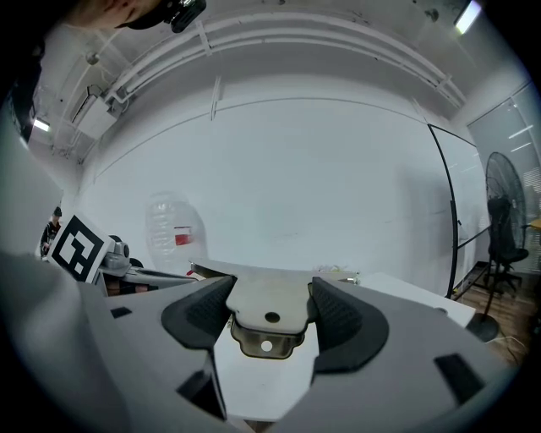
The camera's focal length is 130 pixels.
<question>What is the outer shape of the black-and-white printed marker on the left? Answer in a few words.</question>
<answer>Square, tilted at an angle.</answer>
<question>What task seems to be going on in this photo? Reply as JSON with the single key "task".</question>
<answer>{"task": "using a gripper at a white table"}</answer>
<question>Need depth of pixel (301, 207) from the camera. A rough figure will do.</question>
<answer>Maybe 30 in.</answer>
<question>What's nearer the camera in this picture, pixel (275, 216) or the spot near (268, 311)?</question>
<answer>The spot near (268, 311) is in front.</answer>
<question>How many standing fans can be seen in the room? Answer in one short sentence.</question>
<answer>There is one standing fan.</answer>
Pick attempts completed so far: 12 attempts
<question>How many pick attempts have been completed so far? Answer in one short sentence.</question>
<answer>12 attempts have been completed so far.</answer>
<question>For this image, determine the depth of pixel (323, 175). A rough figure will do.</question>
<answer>About 31 in.</answer>
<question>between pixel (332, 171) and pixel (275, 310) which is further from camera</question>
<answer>Pixel (332, 171) is further.</answer>
